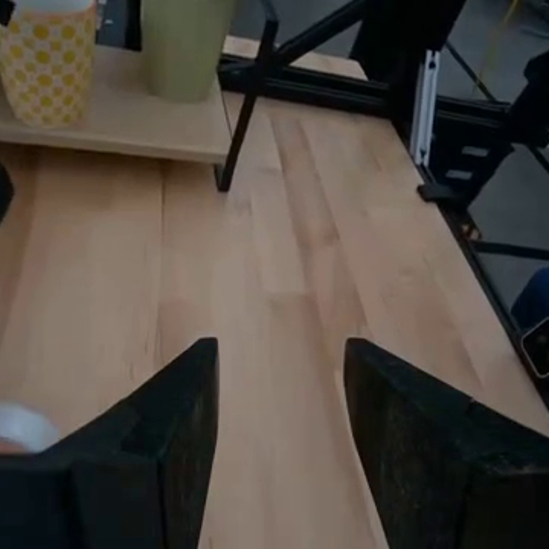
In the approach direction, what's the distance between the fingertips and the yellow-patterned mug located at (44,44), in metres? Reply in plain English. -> Along the tool axis, the yellow-patterned mug located at (44,44) sits beyond the tool tip by 0.332 metres.
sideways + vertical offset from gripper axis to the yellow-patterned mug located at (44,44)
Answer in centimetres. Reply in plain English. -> The alignment correction needed for the yellow-patterned mug located at (44,44) in the end effector's frame is 17.1 centimetres left and 9.8 centimetres up.
